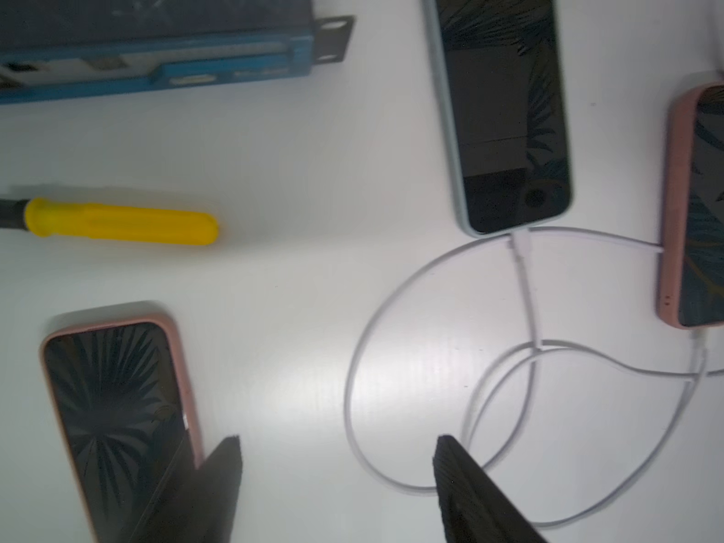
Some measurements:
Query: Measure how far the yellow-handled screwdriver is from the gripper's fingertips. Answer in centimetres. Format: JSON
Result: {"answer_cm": 18.2}
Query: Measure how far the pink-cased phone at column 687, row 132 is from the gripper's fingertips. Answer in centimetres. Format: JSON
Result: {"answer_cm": 27.8}
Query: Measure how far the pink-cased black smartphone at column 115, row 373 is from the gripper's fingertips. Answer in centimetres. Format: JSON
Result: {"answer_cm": 15.6}
